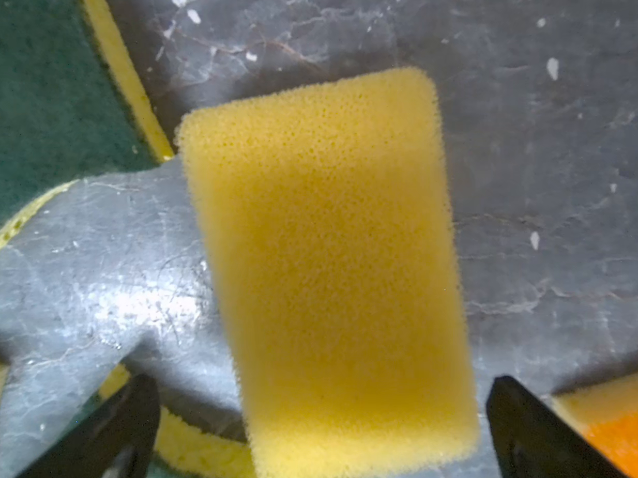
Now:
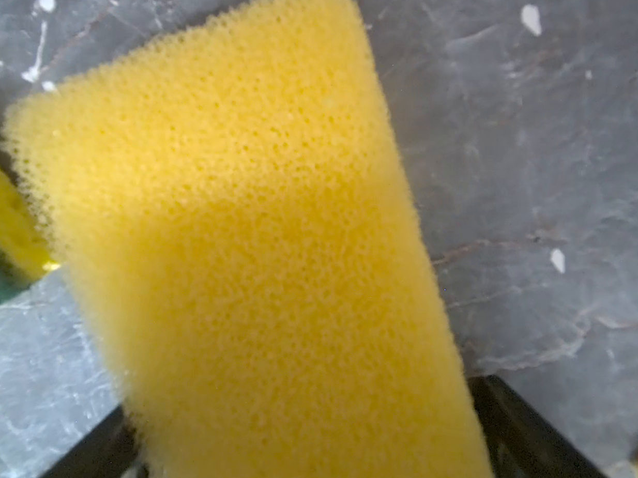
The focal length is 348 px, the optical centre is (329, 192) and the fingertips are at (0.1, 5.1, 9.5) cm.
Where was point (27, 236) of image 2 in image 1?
[153, 127]
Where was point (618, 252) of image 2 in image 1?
[573, 243]
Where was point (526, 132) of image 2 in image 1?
[532, 144]
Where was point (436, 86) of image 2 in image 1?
[481, 96]
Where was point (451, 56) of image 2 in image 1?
[497, 78]
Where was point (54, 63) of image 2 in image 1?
out of view
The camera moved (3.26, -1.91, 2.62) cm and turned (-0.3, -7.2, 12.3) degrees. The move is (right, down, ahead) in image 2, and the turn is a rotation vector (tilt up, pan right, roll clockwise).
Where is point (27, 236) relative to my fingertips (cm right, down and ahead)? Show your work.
Match in image 1: (153, 127)
Lens distortion: small
Without the rotation = (153, 127) rotated by (0.3, 7.2, -12.3) degrees = (195, 161)
Parallax in x = 195 - 27 = 168 px
Pixels from centre = 195 - 329 = -134 px
Depth = (focal length * move right - pixels from centre * move ahead) / parallax = (348 * 3.26 - (-134) * 2.62) / 168 = (1134.48 - (-351.08)) / 168 = 1485.56 / 168 = 8.8 cm
Right of the camera = (x - centre x) * depth / focal length = (27 - 329) * 8.8 / 348 = -7.6 cm
Down from the camera = (y - centre y) * depth / focal length = (236 - 192) * 8.8 / 348 = 1.1 cm
From the fingertips = (right, down, depth) - fingertips = (-7.6, 1.1, 8.8) - (0.1, 5.1, 9.5) = (-7.7, -4.0, -0.7) cm
Between the fingers? no
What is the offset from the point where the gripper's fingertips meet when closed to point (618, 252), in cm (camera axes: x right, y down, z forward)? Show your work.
Match in image 1: (573, 243)
Lens distortion: small
Without the rotation = (573, 243) rotated by (0.3, 7.2, -12.3) degrees = (651, 183)
Parallax in y = 183 - 252 = -69 px
Pixels from centre = 183 - 192 = -9 px
Depth = (focal length * move down - pixels from centre * move ahead) / parallax = (348 * (-1.91) - (-9) * 2.62) / (-69) = (-664.68 - (-23.58)) / (-69) = -641.1 / (-69) = 9.3 cm
Right of the camera = (x - centre x) * depth / focal length = (618 - 329) * 9.3 / 348 = 7.7 cm
Down from the camera = (y - centre y) * depth / focal length = (252 - 192) * 9.3 / 348 = 1.6 cm
From the fingertips = (right, down, depth) - fingertips = (7.7, 1.6, 9.3) - (0.1, 5.1, 9.5) = (7.6, -3.5, -0.2) cm
Between the fingers? no
